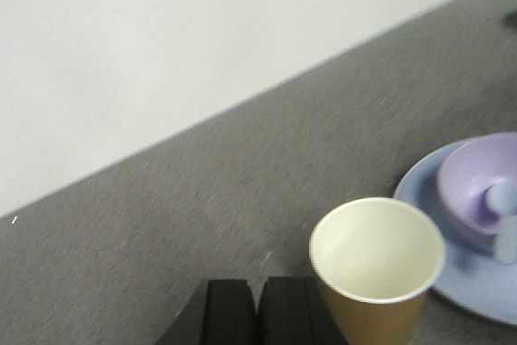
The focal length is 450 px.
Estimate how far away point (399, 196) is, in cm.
47.0
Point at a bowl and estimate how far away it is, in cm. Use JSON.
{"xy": [468, 178], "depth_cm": 47.5}
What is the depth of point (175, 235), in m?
0.53
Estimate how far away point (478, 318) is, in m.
0.40
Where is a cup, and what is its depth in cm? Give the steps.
Pixel: (377, 270)
Endpoints: (348, 203), (414, 328)
Size in the image = sqrt((414 - 348)^2 + (328 - 203)^2) = 141 px
Actual size ≈ 10.5 cm
Distance from the camera = focal length * actual size / size in the image = 450 * 10.5 / 141 = 33.5 cm
